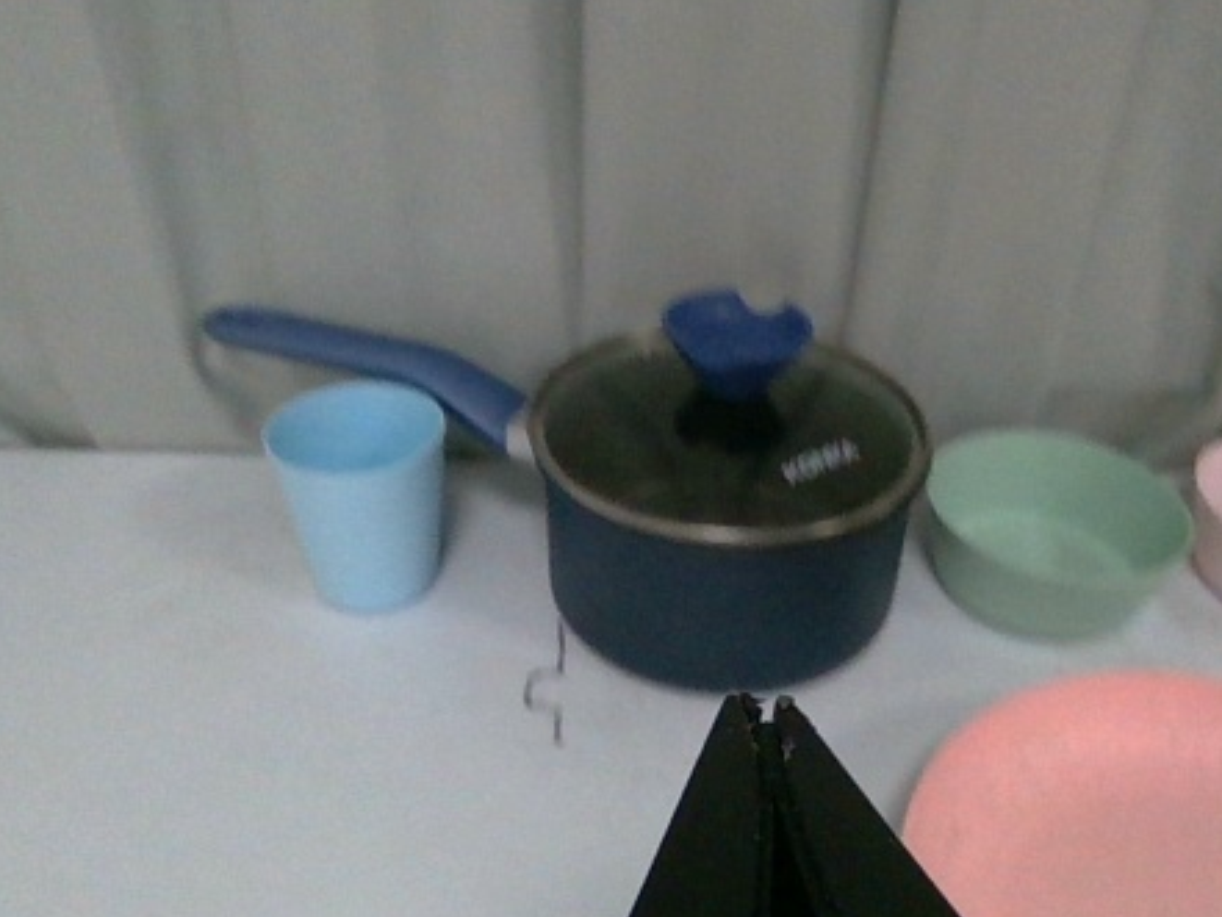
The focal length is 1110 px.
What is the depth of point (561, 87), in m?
0.469
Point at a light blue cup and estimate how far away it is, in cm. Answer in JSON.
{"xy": [350, 444], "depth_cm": 51.4}
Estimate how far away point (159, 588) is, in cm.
51.6
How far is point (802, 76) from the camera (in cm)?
45.9
